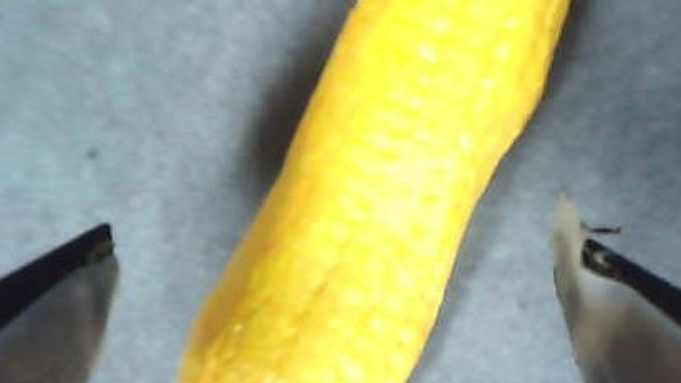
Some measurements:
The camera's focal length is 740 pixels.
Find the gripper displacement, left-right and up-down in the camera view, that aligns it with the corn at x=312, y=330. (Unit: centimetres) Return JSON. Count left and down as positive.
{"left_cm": 0.5, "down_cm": 0.7}
